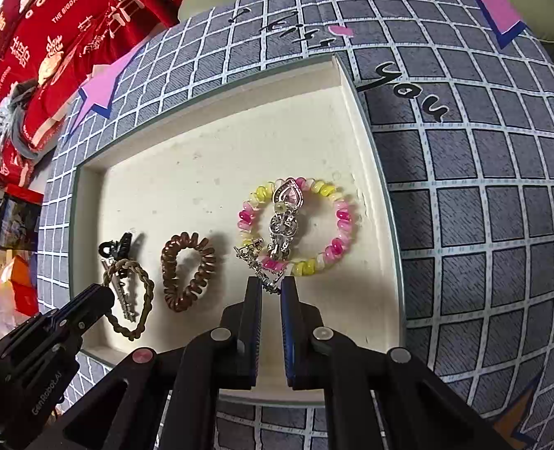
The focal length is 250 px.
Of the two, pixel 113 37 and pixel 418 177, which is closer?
pixel 418 177

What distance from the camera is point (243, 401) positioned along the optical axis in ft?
0.408

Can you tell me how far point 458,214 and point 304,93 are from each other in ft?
0.461

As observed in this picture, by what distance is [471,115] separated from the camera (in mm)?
135

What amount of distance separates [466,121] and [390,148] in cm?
6.9

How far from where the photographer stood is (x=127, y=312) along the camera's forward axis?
0.640ft

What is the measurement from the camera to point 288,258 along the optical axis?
0.523ft

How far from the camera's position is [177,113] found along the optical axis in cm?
18.2

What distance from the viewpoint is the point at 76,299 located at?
0.140 meters

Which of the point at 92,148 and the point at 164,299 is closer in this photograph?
the point at 164,299

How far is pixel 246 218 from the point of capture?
0.167m

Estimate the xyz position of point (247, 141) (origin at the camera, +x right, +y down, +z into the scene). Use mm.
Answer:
(-22, -63, 186)

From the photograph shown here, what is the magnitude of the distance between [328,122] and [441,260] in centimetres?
12.0

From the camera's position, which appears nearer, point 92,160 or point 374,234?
point 374,234

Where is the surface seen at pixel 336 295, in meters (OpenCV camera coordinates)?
(0.036, 0.043, 0.149)

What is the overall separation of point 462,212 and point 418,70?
116 millimetres

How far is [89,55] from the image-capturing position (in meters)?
0.606
